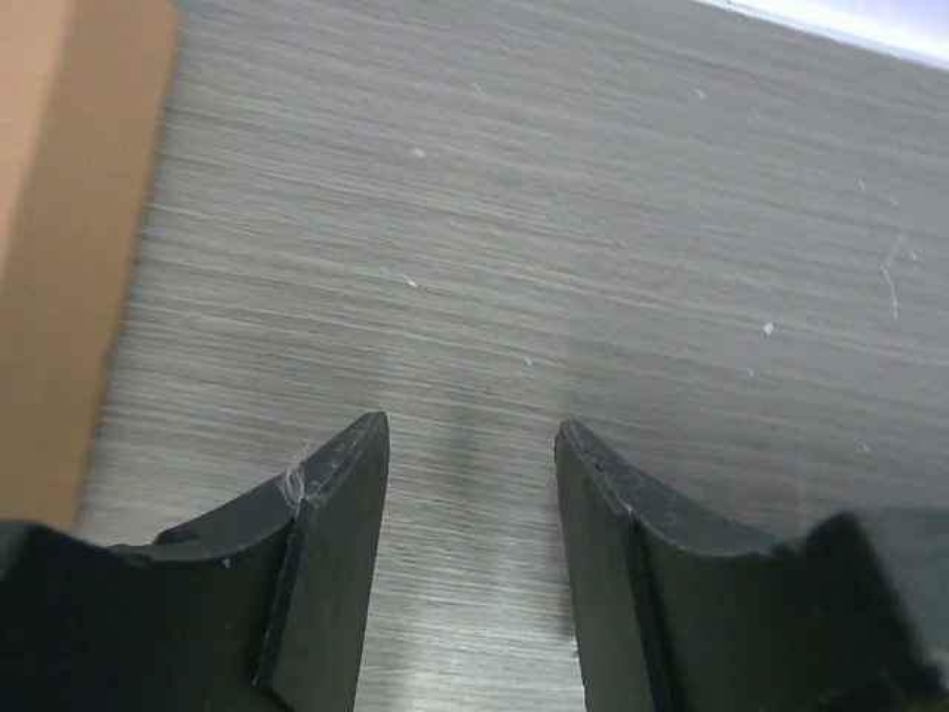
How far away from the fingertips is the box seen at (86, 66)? Roughly 8.8 inches.
